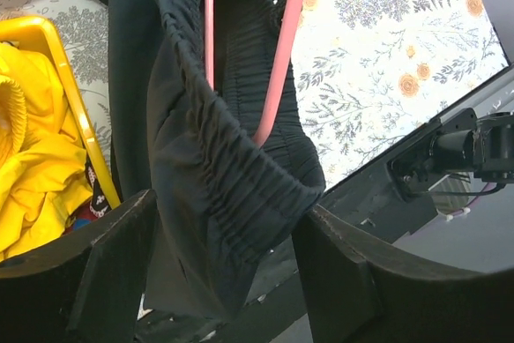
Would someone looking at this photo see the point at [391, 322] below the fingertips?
yes
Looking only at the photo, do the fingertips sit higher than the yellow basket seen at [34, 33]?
no
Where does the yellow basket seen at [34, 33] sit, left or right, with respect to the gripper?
left
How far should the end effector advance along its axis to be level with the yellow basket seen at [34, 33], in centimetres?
20.9 centimetres
